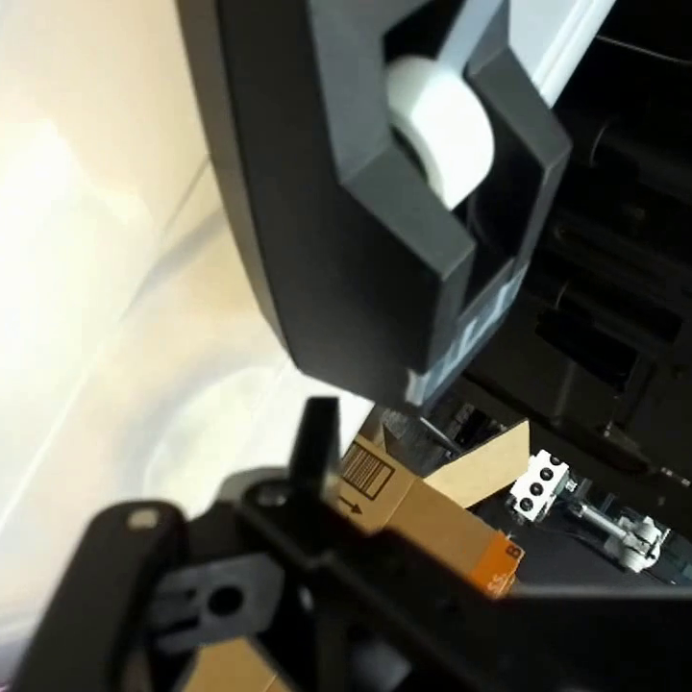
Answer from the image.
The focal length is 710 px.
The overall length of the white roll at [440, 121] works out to 35 millimetres.
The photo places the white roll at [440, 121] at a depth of 153 millimetres.
